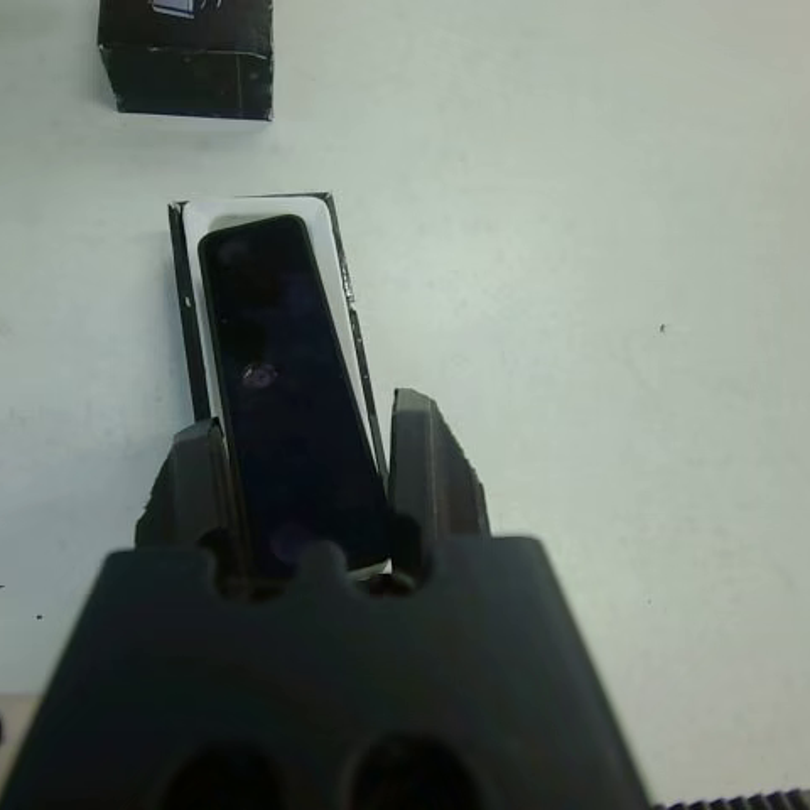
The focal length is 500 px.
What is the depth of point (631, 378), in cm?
18.3
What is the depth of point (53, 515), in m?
0.144
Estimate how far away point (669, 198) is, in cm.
20.6
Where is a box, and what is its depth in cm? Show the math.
Location: (178, 58)
Edge pixels: (103, 59), (272, 59)
Size in the image = 272 − 103 = 169 px
True size ≈ 5.4 cm
Depth = focal length × true size ÷ size in the image = 500 × 5.4 ÷ 169 = 16.0 cm
